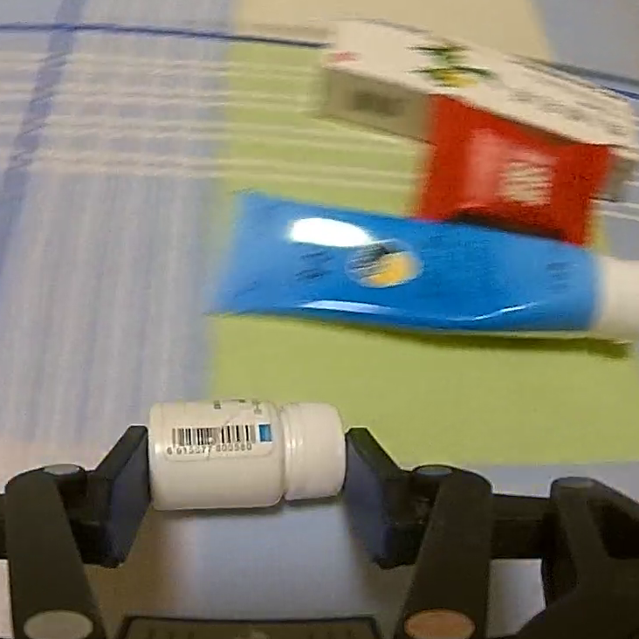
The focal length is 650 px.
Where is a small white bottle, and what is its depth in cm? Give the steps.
Pixel: (215, 452)
Edge pixels: (245, 400), (248, 507)
Span in the image = sqrt((248 - 245)^2 + (507 - 400)^2) = 107 px
Real span: about 2.5 cm
Distance = focal length * real span / span in the image = 650 * 2.5 / 107 = 15.2 cm
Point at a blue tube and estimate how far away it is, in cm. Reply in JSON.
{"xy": [298, 259], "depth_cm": 20.3}
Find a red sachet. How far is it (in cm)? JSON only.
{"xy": [496, 172], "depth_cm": 20.4}
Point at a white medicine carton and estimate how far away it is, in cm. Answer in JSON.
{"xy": [380, 70], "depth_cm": 21.9}
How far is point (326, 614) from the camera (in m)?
0.15
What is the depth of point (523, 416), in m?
0.19
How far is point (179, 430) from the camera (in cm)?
14.4
